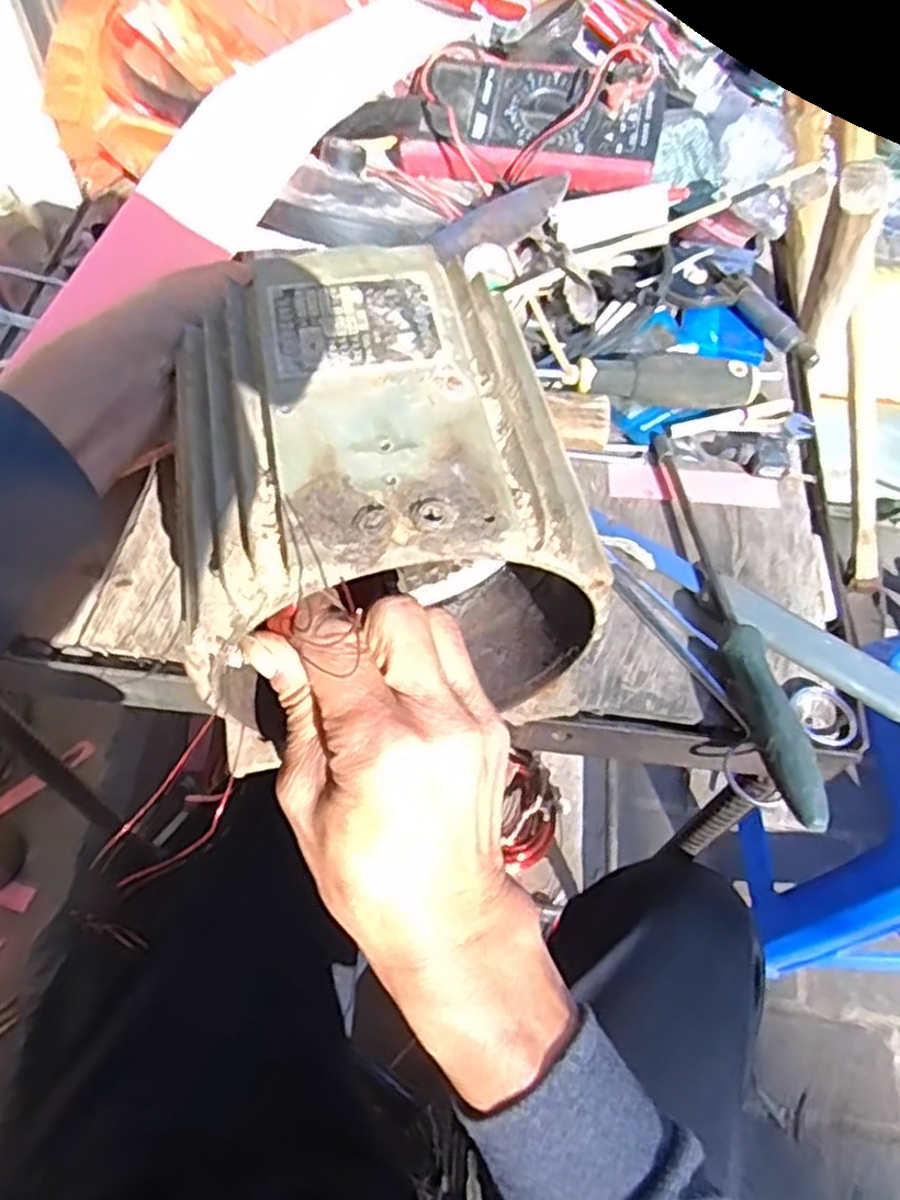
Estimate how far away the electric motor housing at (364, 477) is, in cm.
33.4
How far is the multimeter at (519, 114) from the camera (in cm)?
54.5
